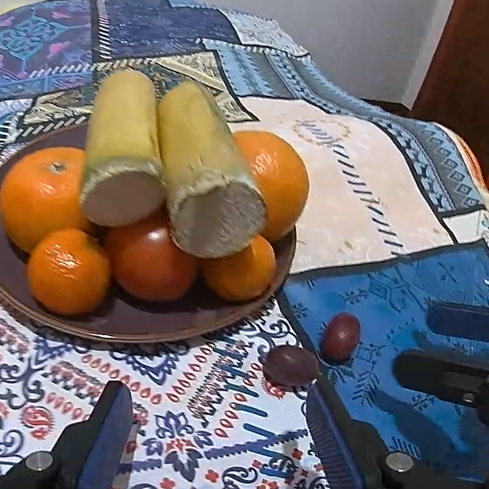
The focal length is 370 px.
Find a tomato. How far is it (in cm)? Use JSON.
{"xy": [151, 260], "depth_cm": 15.8}
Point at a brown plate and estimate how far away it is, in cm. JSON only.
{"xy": [123, 327], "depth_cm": 16.0}
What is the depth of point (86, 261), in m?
0.148
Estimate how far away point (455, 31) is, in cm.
135.9
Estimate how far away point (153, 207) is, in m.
0.150
